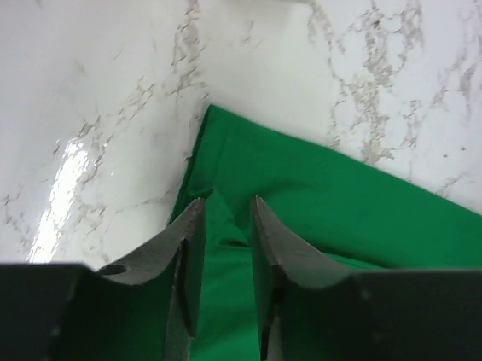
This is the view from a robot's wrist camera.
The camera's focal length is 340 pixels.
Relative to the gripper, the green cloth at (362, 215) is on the right.
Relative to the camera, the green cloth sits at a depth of 28 cm.
